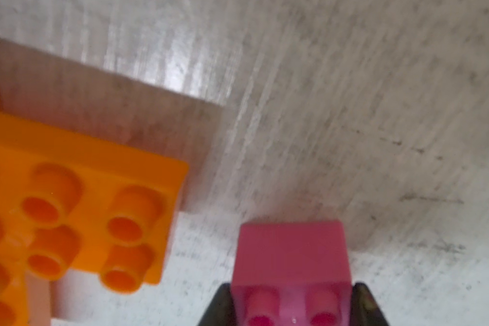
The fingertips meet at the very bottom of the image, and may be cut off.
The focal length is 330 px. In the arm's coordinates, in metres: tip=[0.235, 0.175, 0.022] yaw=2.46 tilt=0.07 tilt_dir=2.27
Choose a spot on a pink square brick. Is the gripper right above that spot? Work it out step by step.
Pink square brick: pixel (292, 263)
Going straight down, the gripper lands at: (295, 306)
Offset right in the picture ≈ -0.001 m
Offset up in the picture ≈ 0.015 m
Picture right, in the arm's axes = (cos(yaw), sin(yaw)) = (cos(2.46), sin(2.46)) = (-0.777, 0.630)
Picture up, in the arm's axes = (-sin(yaw), cos(yaw)) = (-0.630, -0.777)
Move = offset right × picture right + offset up × picture up = -0.001 × (-0.777, 0.630) + 0.015 × (-0.630, -0.777) = (-0.009, -0.012) m
Target = tip + move = (0.235, 0.175) + (-0.009, -0.012) = (0.226, 0.163) m
Distance to move = √((-0.009)² + (-0.012)²) = 0.015 m
Lined up (within 0.02 m)? 0.015 < 0.02, so yes
